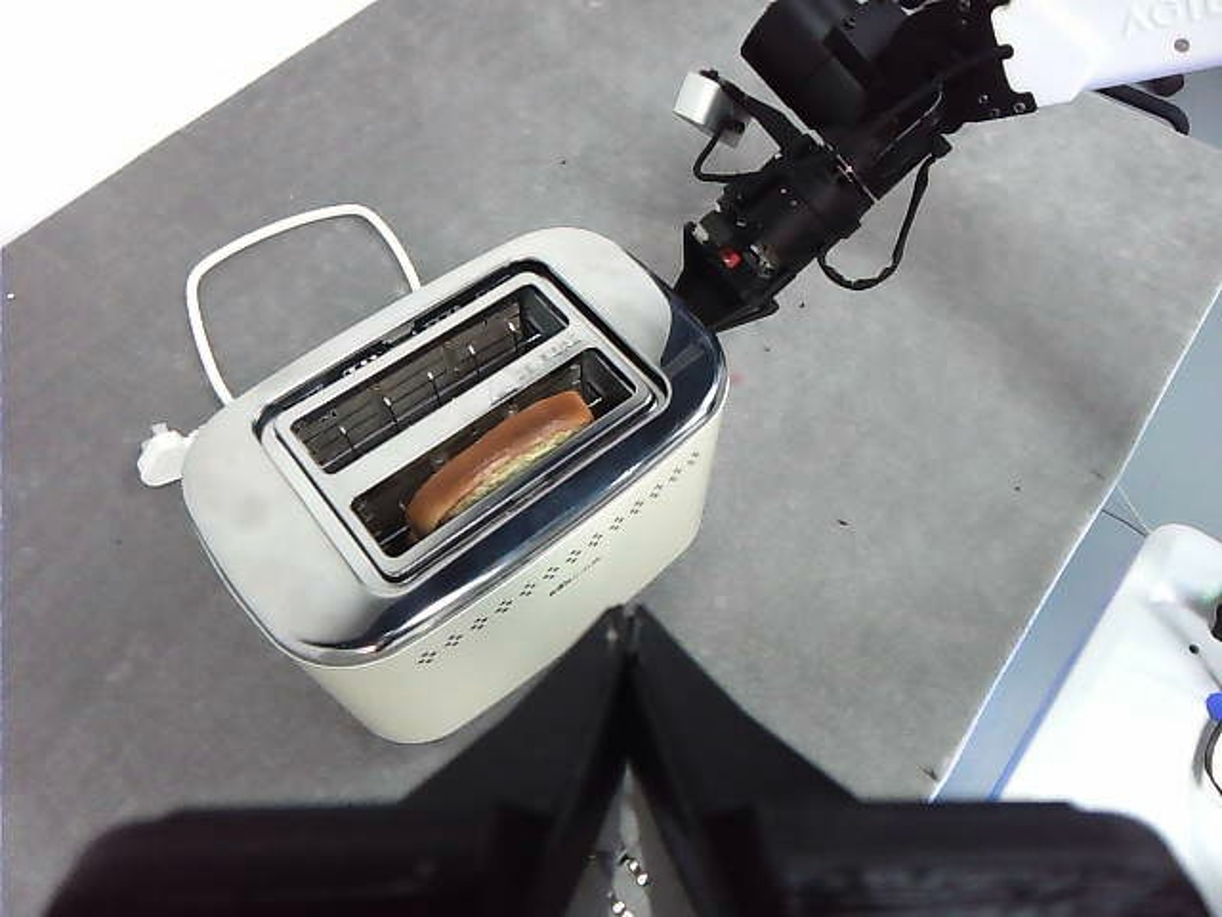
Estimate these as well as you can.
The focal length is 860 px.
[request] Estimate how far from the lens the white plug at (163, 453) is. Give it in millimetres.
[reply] 575
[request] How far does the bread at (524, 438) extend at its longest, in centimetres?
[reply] 10.0
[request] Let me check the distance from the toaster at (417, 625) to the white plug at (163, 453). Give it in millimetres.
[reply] 317
